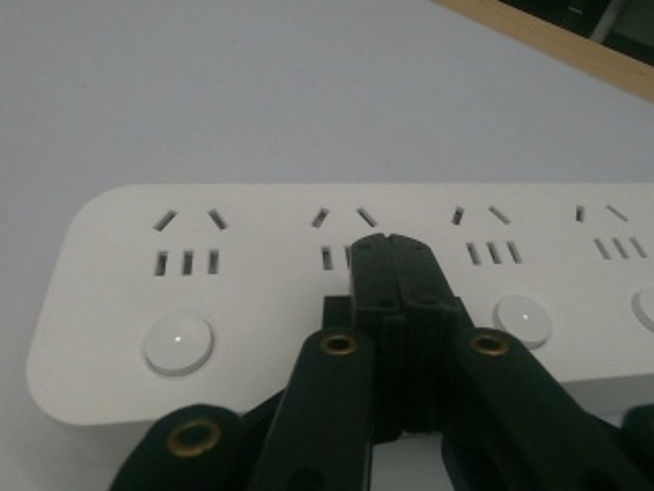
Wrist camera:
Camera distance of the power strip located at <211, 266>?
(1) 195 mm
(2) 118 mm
2

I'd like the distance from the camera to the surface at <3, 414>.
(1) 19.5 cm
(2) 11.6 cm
2

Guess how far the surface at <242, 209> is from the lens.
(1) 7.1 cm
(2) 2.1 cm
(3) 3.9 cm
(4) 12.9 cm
4

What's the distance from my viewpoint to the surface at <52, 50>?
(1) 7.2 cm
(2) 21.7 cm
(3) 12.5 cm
2

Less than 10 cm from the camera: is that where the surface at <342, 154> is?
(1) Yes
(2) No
2

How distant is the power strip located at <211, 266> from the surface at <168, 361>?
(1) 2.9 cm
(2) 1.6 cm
1

